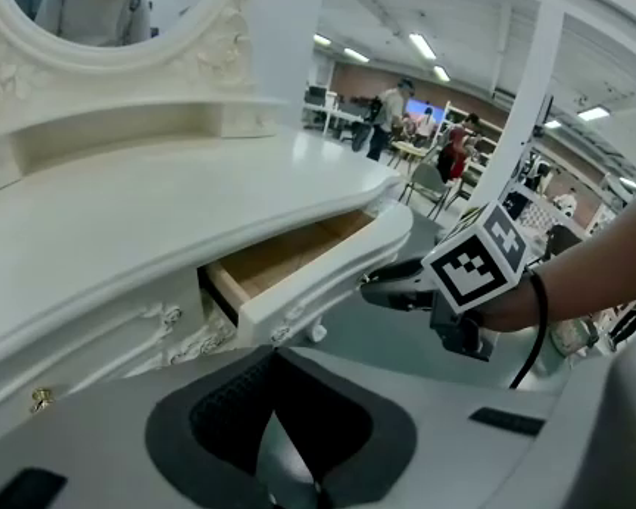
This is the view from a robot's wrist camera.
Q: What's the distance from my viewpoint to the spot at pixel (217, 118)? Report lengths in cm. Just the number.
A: 38.4
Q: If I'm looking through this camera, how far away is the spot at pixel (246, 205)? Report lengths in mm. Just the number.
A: 234
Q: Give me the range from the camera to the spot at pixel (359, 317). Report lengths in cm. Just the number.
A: 117.2
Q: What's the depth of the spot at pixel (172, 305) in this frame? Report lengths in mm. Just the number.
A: 199
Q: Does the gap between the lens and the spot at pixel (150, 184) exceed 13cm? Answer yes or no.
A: Yes.
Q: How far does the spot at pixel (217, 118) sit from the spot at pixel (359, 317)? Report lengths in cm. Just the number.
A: 108.6
